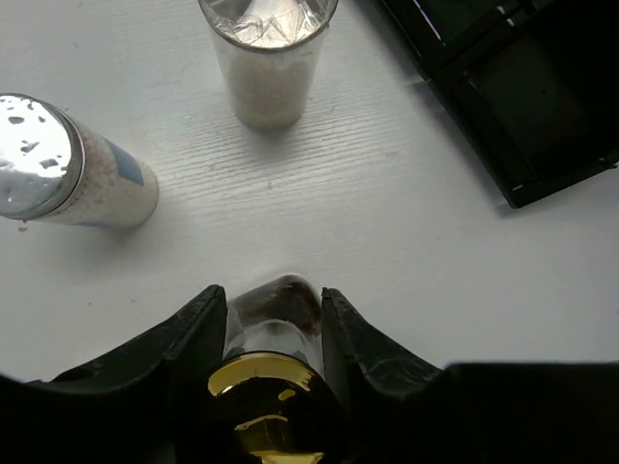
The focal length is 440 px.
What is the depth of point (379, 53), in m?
0.35
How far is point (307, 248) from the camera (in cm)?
34.9
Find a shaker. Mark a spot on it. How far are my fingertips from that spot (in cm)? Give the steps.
Where the fingertips would meet: pixel (273, 297), depth ≈ 14.9 cm
Shaker: pixel (25, 161), depth ≈ 19.6 cm
Forward = object depth - fingertip depth = 19.6 - 14.9 = 4.7 cm
Right of the fingertips ≈ -11.5 cm
Down from the fingertips ≈ -5.6 cm
Straight-line distance = √(forward² + right² + down²) = √(4.7² + (-11.5)² + (-5.6)²) = 13.6 cm
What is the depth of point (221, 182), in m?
0.35
